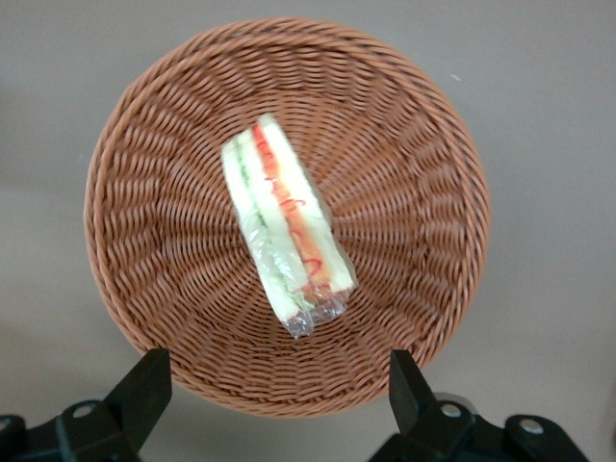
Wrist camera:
[request] Under 0.2 m from the camera, the basket at (x=144, y=241)? (Y/N)
[reply] N
[request] Which one's further back, the spot at pixel (x=392, y=174) or the spot at pixel (x=202, y=421)? Answer in a sentence.
[reply] The spot at pixel (x=202, y=421), it's more distant.
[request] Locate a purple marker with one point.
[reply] I don't see any purple marker in this image.
[request] Find the distance between the spot at pixel (x=234, y=166) and the camera. Tell me briefly.
[reply] Maybe 0.248 m.
